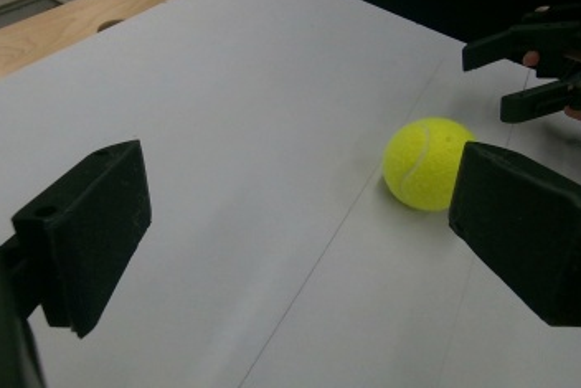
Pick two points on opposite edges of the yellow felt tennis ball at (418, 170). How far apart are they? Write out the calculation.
Actual size ≈ 6.5 cm
Edges: (405, 205), (439, 118)
Apparent size = √((439 − 405)² + (205 − 118)²) = 93 px
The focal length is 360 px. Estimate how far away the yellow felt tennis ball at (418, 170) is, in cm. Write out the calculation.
Distance from the camera = focal length × actual size ÷ apparent size = 360 × 6.5 ÷ 93 = 25.2 cm
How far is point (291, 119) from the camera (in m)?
0.317
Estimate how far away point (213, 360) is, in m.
0.191
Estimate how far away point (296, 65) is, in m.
0.369
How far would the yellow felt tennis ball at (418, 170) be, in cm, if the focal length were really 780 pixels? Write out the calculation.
Distance from the camera = focal length × actual size ÷ apparent size = 780 × 6.5 ÷ 93 = 54.5 cm
